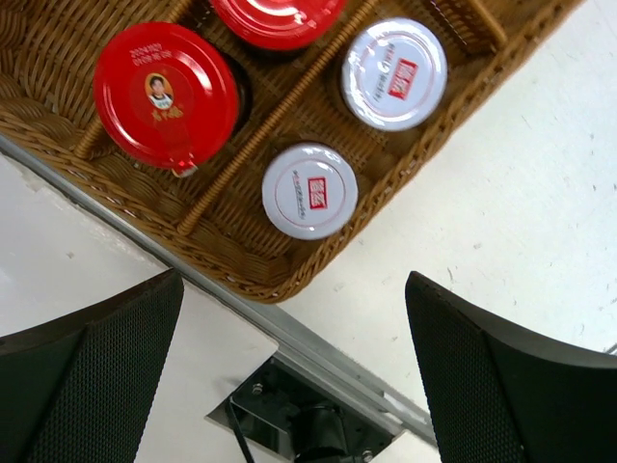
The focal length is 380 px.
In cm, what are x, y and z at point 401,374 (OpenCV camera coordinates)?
(10.7, 15.8, 43.3)

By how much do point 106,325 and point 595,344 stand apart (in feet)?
1.739

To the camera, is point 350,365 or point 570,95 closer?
point 570,95

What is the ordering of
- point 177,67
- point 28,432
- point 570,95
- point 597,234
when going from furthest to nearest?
point 597,234 → point 570,95 → point 177,67 → point 28,432

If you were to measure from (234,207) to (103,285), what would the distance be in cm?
14.9

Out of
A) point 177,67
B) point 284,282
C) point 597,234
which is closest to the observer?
point 177,67

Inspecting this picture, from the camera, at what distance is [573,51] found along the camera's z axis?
0.318 metres

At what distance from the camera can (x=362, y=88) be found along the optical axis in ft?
0.718

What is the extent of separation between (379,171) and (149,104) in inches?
7.16

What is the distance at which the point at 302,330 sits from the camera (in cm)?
40.0

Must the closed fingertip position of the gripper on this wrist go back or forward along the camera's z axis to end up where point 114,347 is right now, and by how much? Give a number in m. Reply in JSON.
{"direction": "back", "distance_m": 0.051}

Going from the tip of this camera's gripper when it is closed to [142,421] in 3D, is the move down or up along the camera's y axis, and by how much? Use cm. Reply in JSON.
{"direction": "down", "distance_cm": 4.0}

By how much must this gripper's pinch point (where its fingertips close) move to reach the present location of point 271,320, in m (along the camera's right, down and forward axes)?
(-0.033, 0.070, 0.243)

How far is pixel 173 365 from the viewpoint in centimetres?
39.6

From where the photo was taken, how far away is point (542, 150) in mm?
348

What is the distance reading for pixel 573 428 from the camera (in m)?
0.058

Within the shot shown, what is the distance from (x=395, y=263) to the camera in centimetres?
37.9

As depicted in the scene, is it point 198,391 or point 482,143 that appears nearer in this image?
point 482,143

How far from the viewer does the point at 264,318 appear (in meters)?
0.391

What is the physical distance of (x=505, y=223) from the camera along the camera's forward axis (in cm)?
37.2

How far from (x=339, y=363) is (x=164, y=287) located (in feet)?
1.073

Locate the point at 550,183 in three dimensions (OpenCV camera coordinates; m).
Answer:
(0.234, -0.052, 0.361)

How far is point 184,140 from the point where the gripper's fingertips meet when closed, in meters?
0.090

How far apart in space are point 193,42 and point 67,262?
0.883 feet

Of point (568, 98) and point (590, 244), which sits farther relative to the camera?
point (590, 244)

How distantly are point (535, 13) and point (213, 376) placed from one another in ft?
1.396

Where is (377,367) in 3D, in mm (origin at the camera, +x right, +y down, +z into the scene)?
(78, 148, 427)
